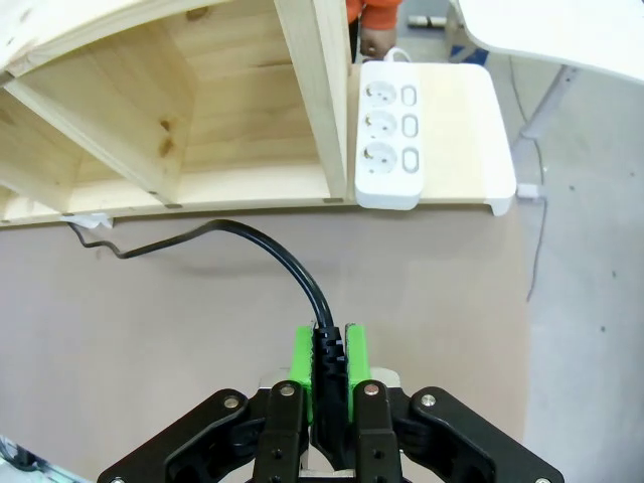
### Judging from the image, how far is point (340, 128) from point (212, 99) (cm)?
23.3

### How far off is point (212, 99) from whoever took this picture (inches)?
16.9

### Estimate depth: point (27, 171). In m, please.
0.341

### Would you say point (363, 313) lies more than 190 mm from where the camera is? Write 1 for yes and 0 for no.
1

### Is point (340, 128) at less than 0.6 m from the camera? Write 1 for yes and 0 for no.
1

